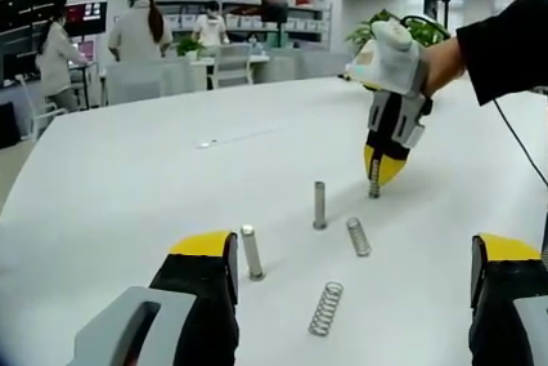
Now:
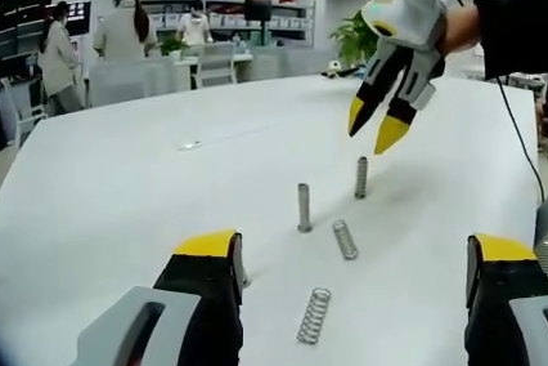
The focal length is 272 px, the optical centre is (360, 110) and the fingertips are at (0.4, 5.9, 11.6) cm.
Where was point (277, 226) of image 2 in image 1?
[292, 222]
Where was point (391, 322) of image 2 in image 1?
[400, 317]
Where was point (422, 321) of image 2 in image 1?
[430, 318]
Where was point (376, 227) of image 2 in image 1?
[388, 226]
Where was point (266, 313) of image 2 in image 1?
[279, 306]
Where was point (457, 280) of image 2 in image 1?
[463, 280]
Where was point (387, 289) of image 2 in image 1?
[397, 285]
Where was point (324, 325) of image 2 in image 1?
[335, 318]
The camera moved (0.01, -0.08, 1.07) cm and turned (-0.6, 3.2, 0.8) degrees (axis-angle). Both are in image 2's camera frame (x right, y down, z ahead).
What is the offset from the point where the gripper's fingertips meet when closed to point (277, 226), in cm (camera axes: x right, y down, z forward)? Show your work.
In image 1: (292, 222)
Lens distortion: too large to triangulate
Depth by eye ≈ 28.4 cm
Right of the camera ≈ -9.7 cm
Down from the camera ≈ 13.4 cm
Offset = (right, down, depth) - fingertips = (-9.7, 13.4, 28.4) - (0.4, 5.9, 11.6) = (-10.1, 7.5, 16.8) cm
Between the fingers? no
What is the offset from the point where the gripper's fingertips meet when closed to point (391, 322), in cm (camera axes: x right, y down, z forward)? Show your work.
In image 1: (400, 317)
Lens distortion: too large to triangulate
Depth by eye ≈ 16.8 cm
Right of the camera ≈ 2.5 cm
Down from the camera ≈ 17.0 cm
Offset = (right, down, depth) - fingertips = (2.5, 17.0, 16.8) - (0.4, 5.9, 11.6) = (2.1, 11.1, 5.2) cm
Between the fingers? no
